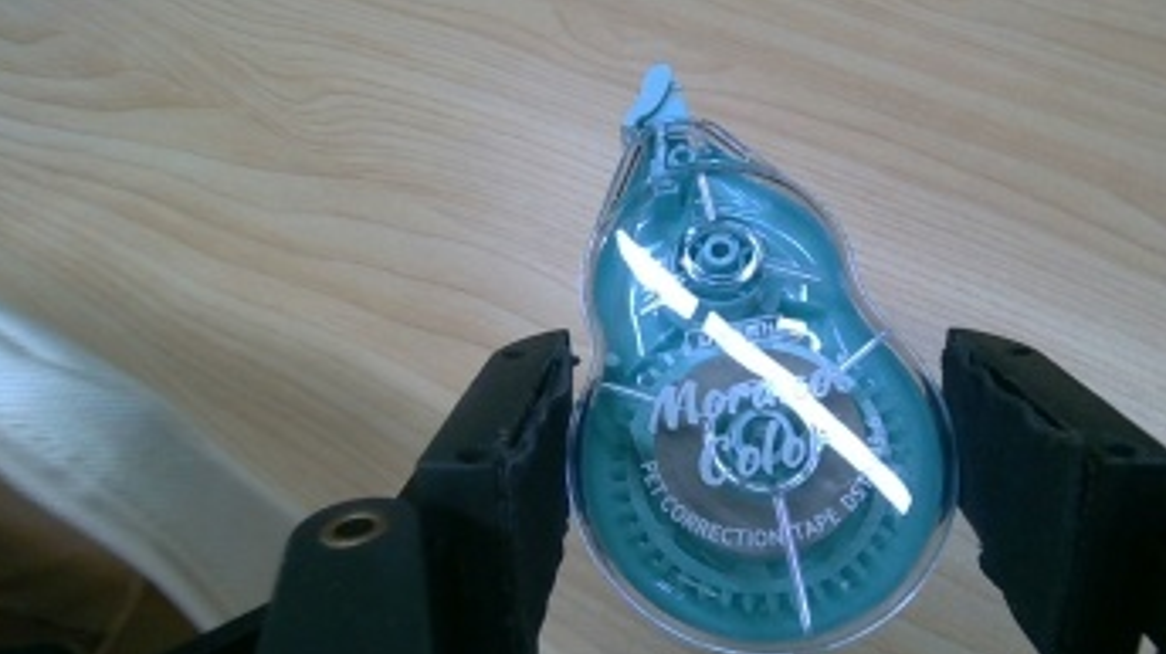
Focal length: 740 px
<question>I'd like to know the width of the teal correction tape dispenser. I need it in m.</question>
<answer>0.039 m</answer>
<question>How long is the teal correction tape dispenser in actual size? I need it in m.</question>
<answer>0.058 m</answer>
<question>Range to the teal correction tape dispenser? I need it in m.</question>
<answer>0.078 m</answer>
